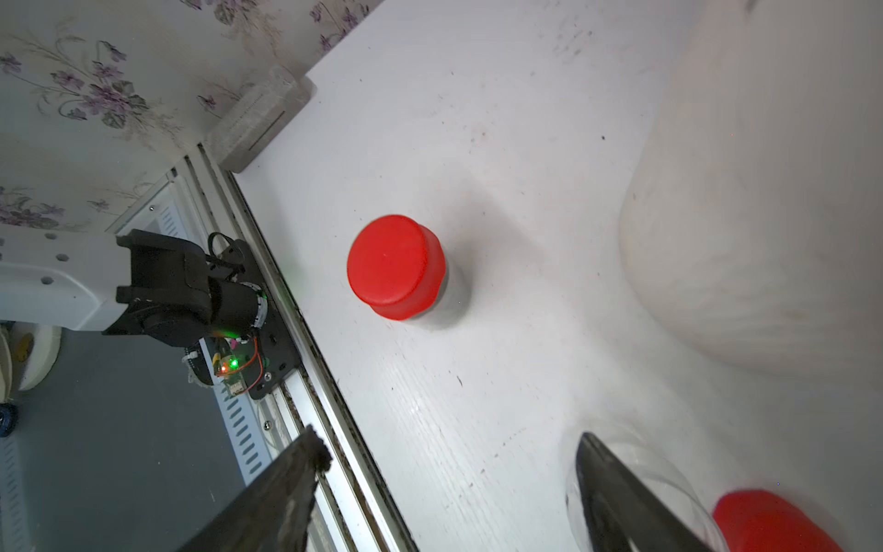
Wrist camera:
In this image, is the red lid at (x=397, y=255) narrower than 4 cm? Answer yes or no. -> no
